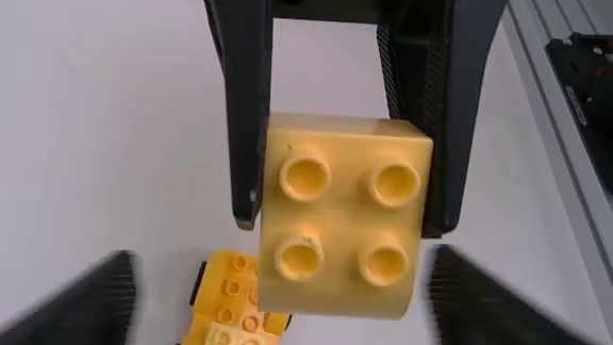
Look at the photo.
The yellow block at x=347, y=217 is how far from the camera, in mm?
80 mm.
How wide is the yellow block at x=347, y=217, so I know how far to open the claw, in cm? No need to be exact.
3 cm.
